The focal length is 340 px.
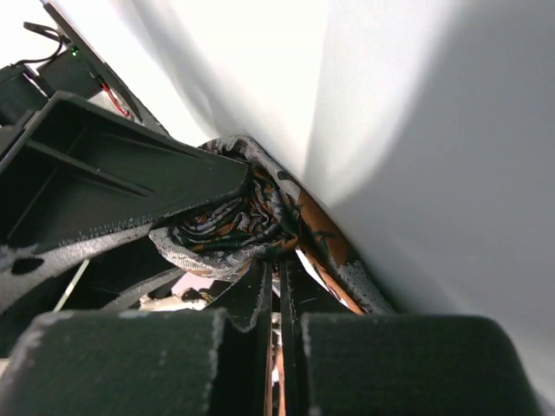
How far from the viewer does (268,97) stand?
0.348 ft

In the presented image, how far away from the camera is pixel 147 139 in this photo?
0.140 meters

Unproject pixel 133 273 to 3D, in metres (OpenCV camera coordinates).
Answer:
(-0.073, 0.034, 0.175)

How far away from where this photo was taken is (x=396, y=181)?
80 mm

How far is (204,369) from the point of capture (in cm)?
3.1

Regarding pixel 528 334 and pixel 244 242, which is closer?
pixel 528 334

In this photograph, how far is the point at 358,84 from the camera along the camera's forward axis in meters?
0.068

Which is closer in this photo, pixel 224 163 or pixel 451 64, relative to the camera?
pixel 451 64

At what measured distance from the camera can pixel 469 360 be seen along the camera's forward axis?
0.030m

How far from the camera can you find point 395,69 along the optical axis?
5.8cm

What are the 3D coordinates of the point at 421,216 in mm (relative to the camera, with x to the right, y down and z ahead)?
(35, 2, 81)

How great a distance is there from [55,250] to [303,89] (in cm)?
10.6

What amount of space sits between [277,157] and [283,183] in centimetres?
1.1

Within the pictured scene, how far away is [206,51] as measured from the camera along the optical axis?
12.2 cm

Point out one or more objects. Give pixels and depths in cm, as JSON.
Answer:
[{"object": "coiled fabric", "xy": [234, 230], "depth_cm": 13.9}]

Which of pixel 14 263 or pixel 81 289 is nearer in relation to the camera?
pixel 14 263

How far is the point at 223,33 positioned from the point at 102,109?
0.068 metres

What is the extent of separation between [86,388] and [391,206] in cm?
7.8
